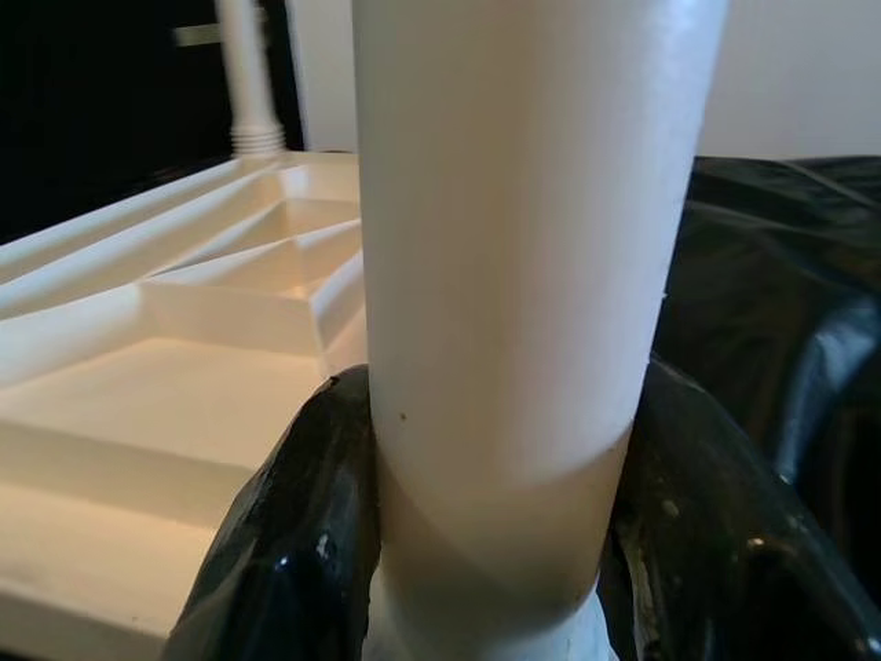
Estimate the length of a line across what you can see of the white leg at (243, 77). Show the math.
Physical size ~ 3.8 cm
Endpoints: (227, 80), (267, 75)
Apparent size = sqrt((267 - 227)**2 + (80 - 75)**2) = 40 px
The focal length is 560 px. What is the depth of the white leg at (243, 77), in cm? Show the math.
Distance = focal length * physical size / apparent size = 560 * 3.8 / 40 = 53.2 cm
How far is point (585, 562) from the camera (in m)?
0.072
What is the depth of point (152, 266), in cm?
36.8
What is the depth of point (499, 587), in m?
0.070
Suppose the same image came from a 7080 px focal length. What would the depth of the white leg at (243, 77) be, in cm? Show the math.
Distance = focal length * physical size / apparent size = 7080 * 3.8 / 40 = 672.6 cm
